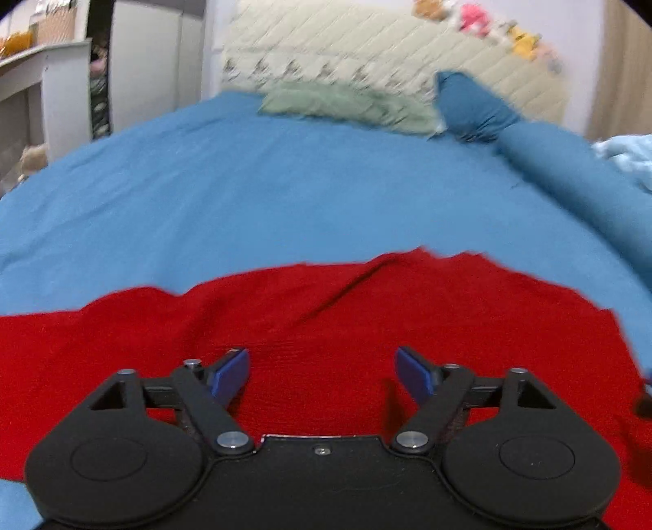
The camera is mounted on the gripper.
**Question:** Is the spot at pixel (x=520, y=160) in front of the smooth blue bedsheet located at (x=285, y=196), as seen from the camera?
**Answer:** no

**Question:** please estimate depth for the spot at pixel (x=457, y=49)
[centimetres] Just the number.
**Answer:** 96.2

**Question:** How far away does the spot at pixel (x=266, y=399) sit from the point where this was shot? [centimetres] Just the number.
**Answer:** 15.4

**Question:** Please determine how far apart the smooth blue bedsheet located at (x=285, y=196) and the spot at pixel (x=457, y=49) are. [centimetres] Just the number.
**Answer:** 129.4

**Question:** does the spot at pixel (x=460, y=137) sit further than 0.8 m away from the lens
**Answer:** yes

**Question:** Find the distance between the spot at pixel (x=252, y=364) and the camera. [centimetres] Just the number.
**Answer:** 17.0

